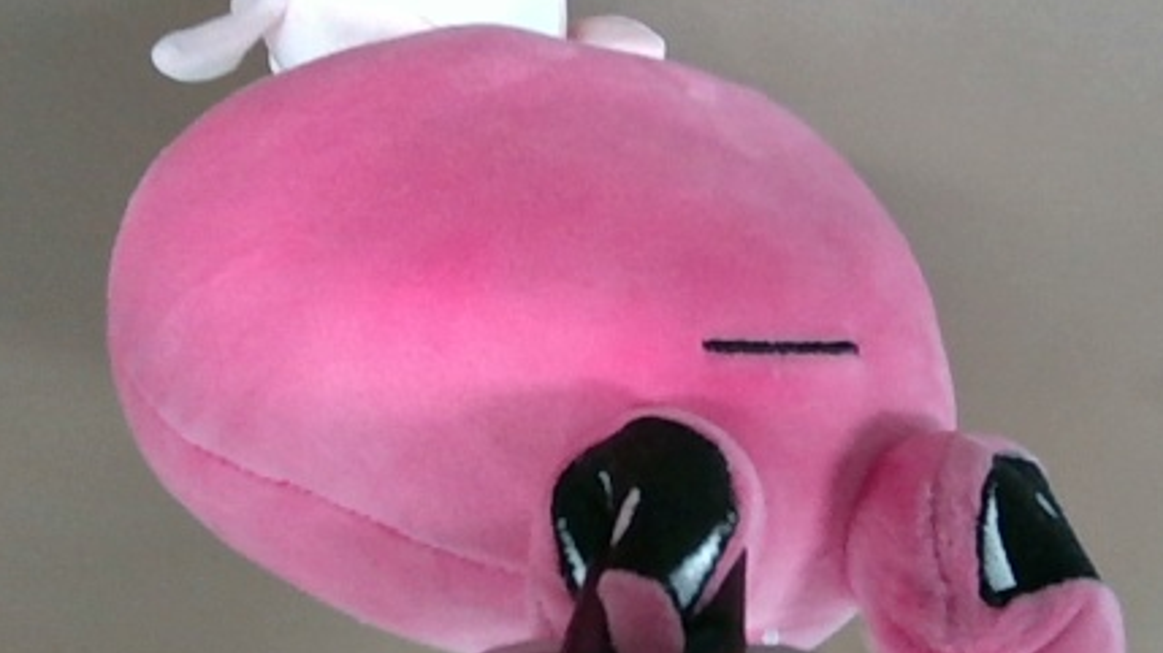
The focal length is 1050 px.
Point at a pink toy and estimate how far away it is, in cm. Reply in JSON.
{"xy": [497, 315], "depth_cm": 17.3}
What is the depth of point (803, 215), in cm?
20.4
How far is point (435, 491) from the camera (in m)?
0.17
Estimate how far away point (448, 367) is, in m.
0.17
